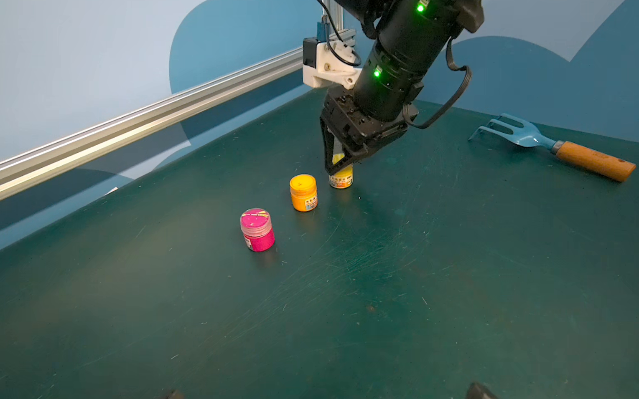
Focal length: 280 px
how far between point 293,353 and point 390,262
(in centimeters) 12.9 cm
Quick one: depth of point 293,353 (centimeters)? 22.3 cm
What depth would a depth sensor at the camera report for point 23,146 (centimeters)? 37.3 cm
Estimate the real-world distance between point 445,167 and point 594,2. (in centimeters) 28.6 cm
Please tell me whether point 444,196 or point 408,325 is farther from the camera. point 444,196
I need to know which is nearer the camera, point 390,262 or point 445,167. point 390,262
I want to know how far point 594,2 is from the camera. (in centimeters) 41.6 cm
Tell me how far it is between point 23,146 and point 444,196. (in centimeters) 54.4 cm
